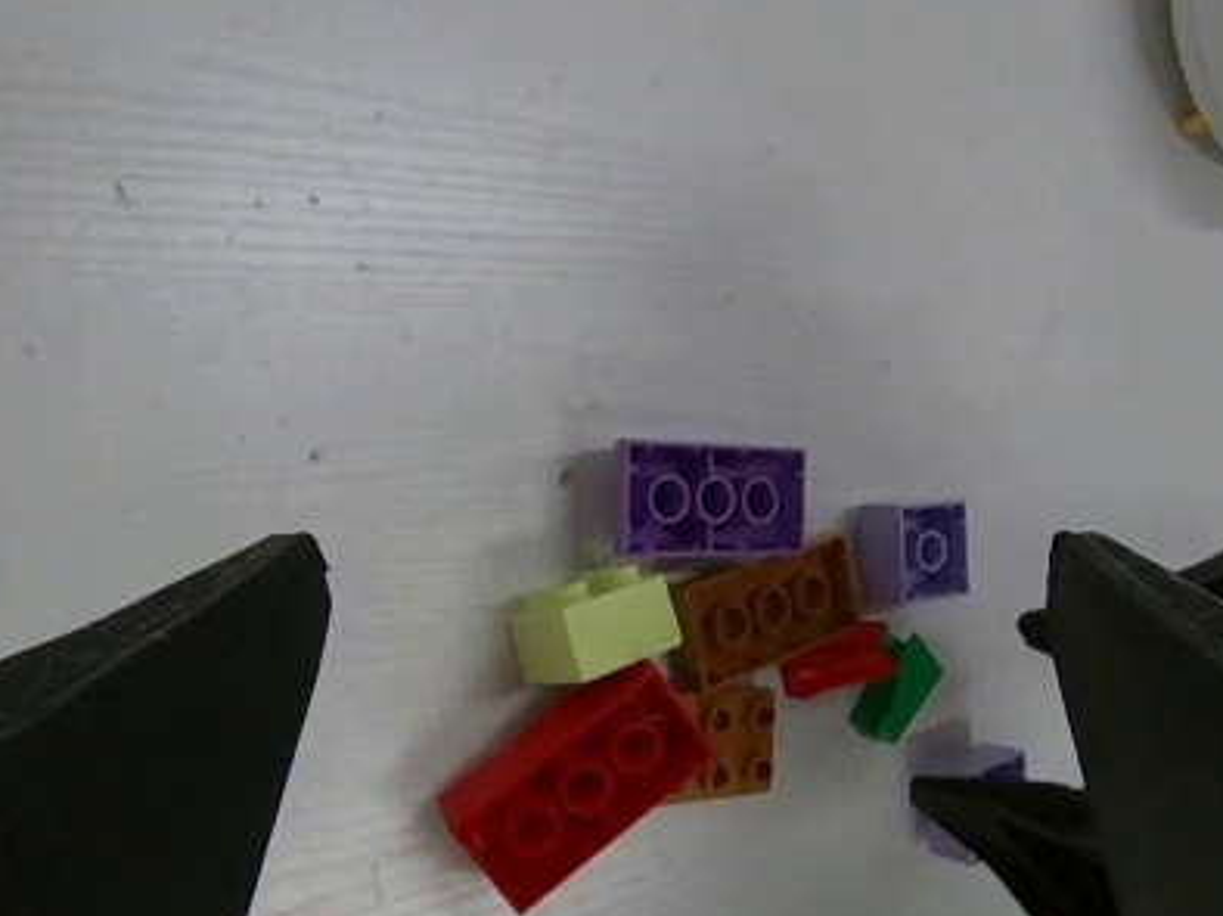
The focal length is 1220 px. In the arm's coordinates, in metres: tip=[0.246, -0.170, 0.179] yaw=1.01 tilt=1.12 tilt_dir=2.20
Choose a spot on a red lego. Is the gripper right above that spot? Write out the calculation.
Red lego: at (547, 799)
Going straight down, the gripper lands at: (261, 558)
Gap right in the image: about 0.065 m
Gap up in the image: about -0.060 m
Image right, in the arm's axes = (cos(yaw), sin(yaw)) = (cos(1.01), sin(1.01)) = (0.532, 0.847)
Image up, in the arm's axes = (-sin(yaw), cos(yaw)) = (-0.847, 0.532)
Move = gap right * image right + gap up * image up = 0.065 * (0.532, 0.847) + (-0.060) * (-0.847, 0.532) = (0.085, 0.023) m
New position = tip + move = (0.246, -0.170) + (0.085, 0.023) = (0.331, -0.147) m
Length of the move = sqrt(0.085^2 + 0.023^2) = 0.088 m
Lined up (within 0.02 m)? 0.088 >= 0.02, so no
